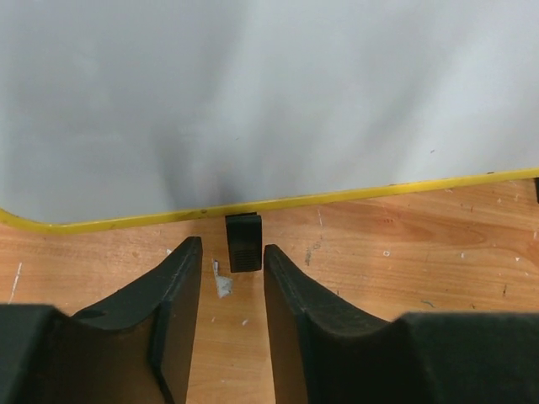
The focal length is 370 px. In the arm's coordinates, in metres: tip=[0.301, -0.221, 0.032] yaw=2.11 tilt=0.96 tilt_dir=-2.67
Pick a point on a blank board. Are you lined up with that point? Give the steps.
Blank board: pixel (116, 114)
Spot straight below the gripper: (232, 250)
Offset right in the picture ≈ -0.037 m
Offset up in the picture ≈ 0.039 m
Picture right, in the arm's axes = (cos(yaw), sin(yaw)) = (cos(2.11), sin(2.11)) = (-0.513, 0.858)
Picture up, in the arm's axes = (-sin(yaw), cos(yaw)) = (-0.858, -0.513)
Move = offset right × picture right + offset up × picture up = -0.037 × (-0.513, 0.858) + 0.039 × (-0.858, -0.513) = (-0.014, -0.052) m
Goal = tip + move = (0.301, -0.221) + (-0.014, -0.052) = (0.287, -0.273) m
Length of the move = √((-0.014)² + (-0.052)²) = 0.054 m
Lined up (within 0.02 m)? 0.054 ≥ 0.02, so no
